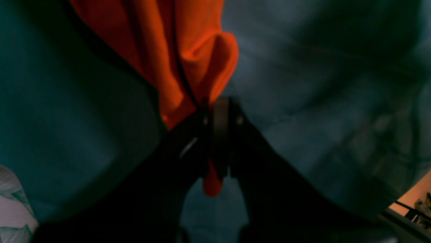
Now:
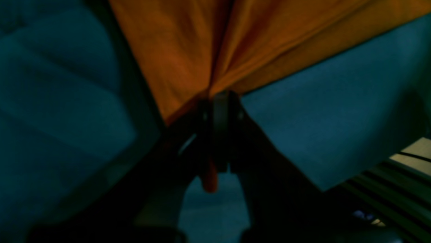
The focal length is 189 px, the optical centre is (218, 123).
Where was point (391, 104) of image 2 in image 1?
[355, 191]
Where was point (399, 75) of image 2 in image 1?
[358, 173]
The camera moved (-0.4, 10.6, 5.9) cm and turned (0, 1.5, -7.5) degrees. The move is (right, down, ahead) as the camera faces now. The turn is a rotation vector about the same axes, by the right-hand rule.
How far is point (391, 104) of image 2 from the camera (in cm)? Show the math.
Same point in image 1: (355, 191)
Lens distortion: small
Corrected for the turn = (355, 191) rotated by (0, -1.5, 7.5) degrees = (338, 206)
Disparity in y = 206 - 104 = 102 px
Pixels from centre = 206 - 123 = 83 px
Depth = (focal length * move down - pixels from centre * move ahead) / disparity = (189 * 10.6 - 83 * 5.9) / 102 = (2003.4 - 489.7) / 102 = 1513.7 / 102 = 14.8 cm
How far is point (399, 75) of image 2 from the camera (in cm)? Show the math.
Same point in image 1: (358, 173)
Lens distortion: small
Corrected for the turn = (358, 173) rotated by (0, -1.5, 7.5) degrees = (343, 189)
Disparity in y = 189 - 75 = 114 px
Pixels from centre = 189 - 123 = 66 px
Depth = (focal length * move down - pixels from centre * move ahead) / disparity = (189 * 10.6 - 66 * 5.9) / 114 = (2003.4 - 389.4) / 114 = 1614 / 114 = 14.2 cm
